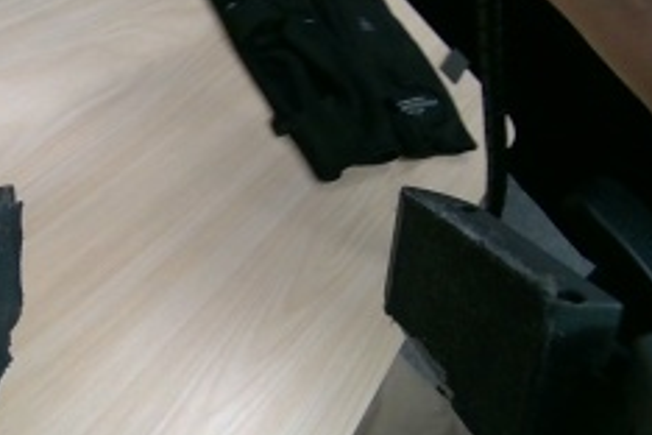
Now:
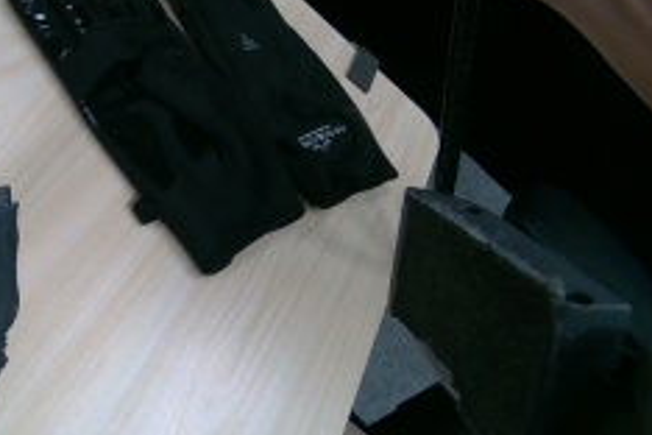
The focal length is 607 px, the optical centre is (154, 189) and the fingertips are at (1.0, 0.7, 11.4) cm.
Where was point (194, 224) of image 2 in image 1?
[316, 143]
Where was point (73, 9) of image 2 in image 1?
out of view
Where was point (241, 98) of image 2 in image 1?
[357, 63]
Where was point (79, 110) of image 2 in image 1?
[237, 48]
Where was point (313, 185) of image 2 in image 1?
[409, 137]
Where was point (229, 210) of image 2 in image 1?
[344, 139]
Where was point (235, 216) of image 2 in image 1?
[348, 143]
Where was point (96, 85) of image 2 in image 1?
[251, 31]
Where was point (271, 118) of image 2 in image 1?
[379, 83]
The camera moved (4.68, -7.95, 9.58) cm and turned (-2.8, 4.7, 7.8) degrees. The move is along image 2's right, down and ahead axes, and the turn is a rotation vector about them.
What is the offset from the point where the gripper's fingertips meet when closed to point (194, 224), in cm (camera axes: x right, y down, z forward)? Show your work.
Match in image 1: (316, 143)
Lens distortion: small
With the camera's turn undone = (316, 143) rotated by (2.8, -4.7, -7.8) degrees = (255, 96)
Disparity in y = 96 − 224 = -128 px
Pixels from centre = 96 − 189 = -93 px
Depth = (focal length × move down − pixels from centre × move ahead) ÷ disparity = (607 × (-7.95) − (-93) × 9.58) ÷ (-128) = (-4825.65 − (-890.94)) ÷ (-128) = -3934.71 ÷ (-128) = 30.7 cm
Right of the camera = (x − centre x) × depth ÷ focal length = (194 − 154) × 30.7 ÷ 607 = 2.0 cm
Down from the camera = (y − centre y) × depth ÷ focal length = (224 − 189) × 30.7 ÷ 607 = 1.8 cm
From the fingertips = (right, down, depth) − fingertips = (2.0, 1.8, 30.7) − (1.0, 0.7, 11.4) = (1.0, 1.1, 19.3) cm
Between the fingers? no
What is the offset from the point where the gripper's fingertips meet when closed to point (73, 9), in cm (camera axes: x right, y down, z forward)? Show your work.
Match in image 1: out of view, so can't triangulate
Estimated depth ≈ 33.1 cm
Right of the camera = (x − centre x) × depth ÷ focal length = (73 − 154) × 33.1 ÷ 607 = -4.4 cm
Down from the camera = (y − centre y) × depth ÷ focal length = (9 − 189) × 33.1 ÷ 607 = -9.8 cm
From the fingertips = (right, down, depth) − fingertips = (-4.4, -9.8, 33.1) − (1.0, 0.7, 11.4) = (-5.4, -10.5, 21.7) cm
Between the fingers? no
